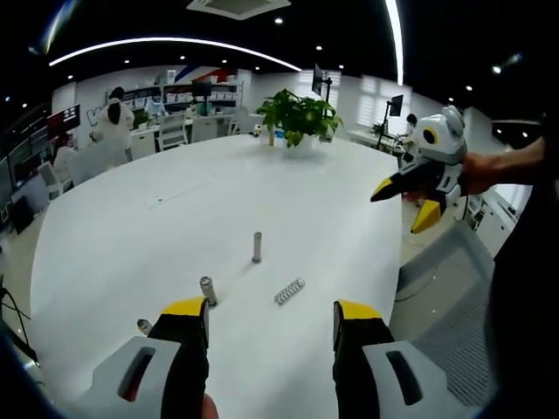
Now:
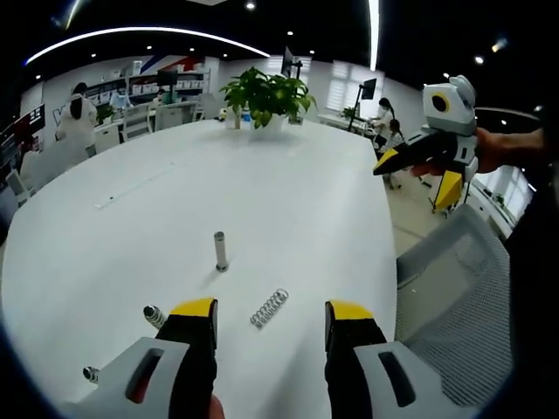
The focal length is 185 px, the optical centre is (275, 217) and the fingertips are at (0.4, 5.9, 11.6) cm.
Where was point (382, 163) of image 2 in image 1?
[378, 191]
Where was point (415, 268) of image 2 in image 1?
[414, 276]
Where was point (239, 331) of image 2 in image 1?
[263, 308]
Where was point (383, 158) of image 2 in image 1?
[379, 187]
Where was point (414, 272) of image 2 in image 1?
[414, 279]
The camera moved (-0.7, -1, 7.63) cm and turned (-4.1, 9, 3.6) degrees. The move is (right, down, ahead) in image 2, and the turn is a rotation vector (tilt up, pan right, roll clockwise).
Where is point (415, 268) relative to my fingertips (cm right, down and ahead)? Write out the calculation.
Same point in image 1: (414, 276)
Lens distortion: too large to triangulate
Estimated depth: about 23.5 cm
Right of the camera: about 23.3 cm
Down from the camera: about 8.5 cm
From the fingertips = (right, down, depth) - fingertips = (23.3, 8.5, 23.5) - (0.4, 5.9, 11.6) = (22.9, 2.6, 11.9) cm
Is that point where the fingertips would close? no
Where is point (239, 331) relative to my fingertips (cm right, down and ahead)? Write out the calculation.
Same point in image 1: (263, 308)
Lens distortion: too large to triangulate
Estimated depth: about 16.3 cm
Right of the camera: about -3.7 cm
Down from the camera: about 11.8 cm
From the fingertips = (right, down, depth) - fingertips = (-3.7, 11.8, 16.3) - (0.4, 5.9, 11.6) = (-4.1, 5.9, 4.7) cm
Is that point where the fingertips would close? no
